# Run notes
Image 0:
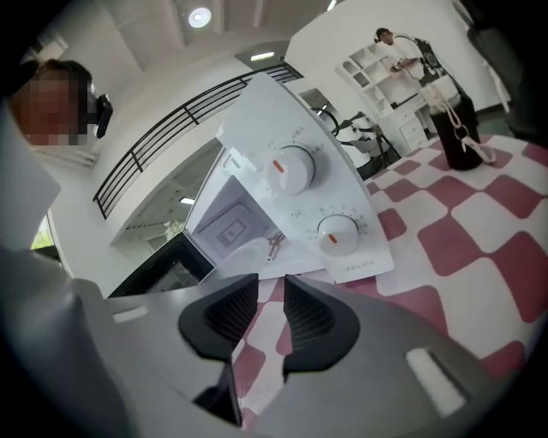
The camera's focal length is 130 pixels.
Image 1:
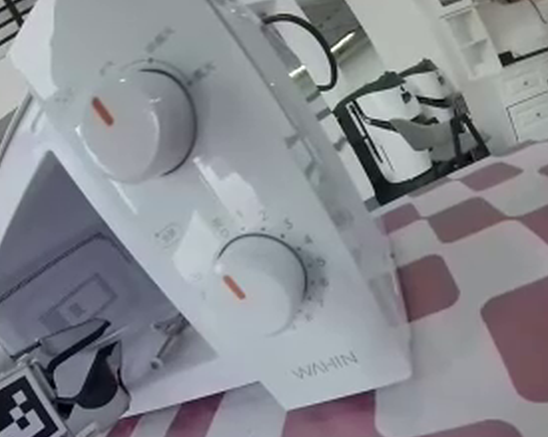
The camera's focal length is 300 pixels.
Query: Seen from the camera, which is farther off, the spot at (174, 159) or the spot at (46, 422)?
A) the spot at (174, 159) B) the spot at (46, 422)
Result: B
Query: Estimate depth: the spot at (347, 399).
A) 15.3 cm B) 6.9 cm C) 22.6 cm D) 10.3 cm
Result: A
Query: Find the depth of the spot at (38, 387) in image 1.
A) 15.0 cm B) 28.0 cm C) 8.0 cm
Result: A
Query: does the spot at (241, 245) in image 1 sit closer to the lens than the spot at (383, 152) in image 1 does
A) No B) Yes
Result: B
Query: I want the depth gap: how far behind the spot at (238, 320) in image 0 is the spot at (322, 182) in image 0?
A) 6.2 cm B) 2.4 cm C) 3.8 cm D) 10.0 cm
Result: B
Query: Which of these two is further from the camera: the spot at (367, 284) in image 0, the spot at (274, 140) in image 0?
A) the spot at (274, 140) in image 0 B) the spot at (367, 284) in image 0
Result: B
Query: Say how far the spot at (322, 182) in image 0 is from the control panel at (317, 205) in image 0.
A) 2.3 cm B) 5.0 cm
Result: A
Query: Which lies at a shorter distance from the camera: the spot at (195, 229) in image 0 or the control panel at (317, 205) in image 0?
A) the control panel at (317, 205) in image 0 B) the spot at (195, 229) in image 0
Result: A
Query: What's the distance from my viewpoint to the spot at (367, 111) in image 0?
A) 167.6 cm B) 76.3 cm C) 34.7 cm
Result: A
